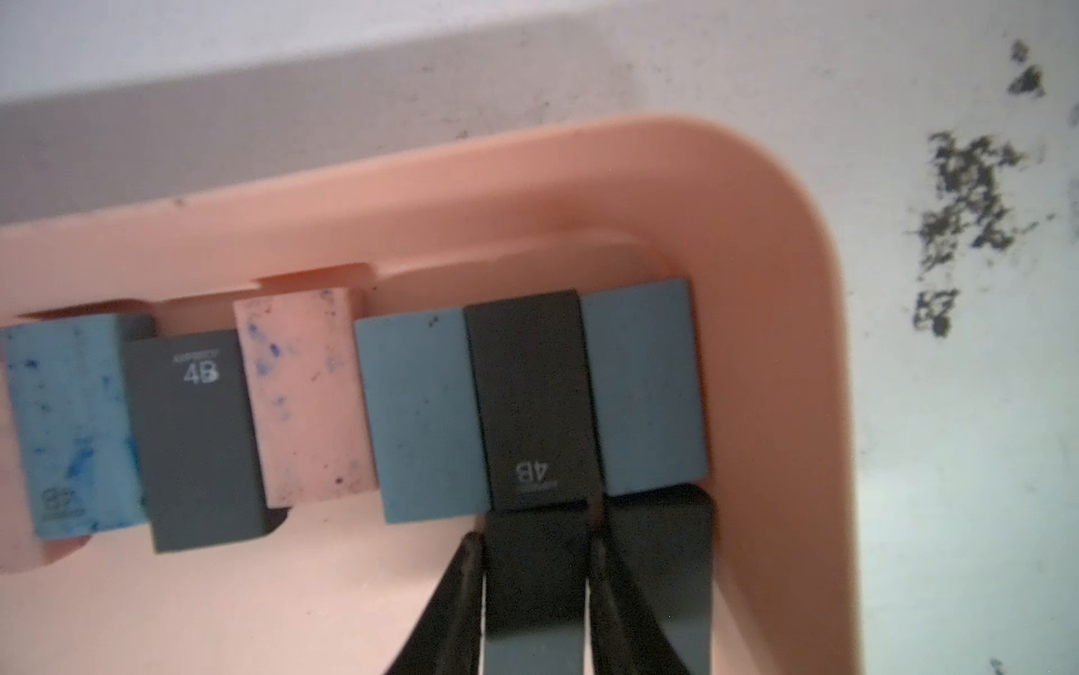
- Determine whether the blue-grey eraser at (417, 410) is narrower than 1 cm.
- no
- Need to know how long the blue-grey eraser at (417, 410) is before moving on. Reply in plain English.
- It comes to about 4.4 cm.
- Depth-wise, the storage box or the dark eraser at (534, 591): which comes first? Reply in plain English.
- Going with the storage box.
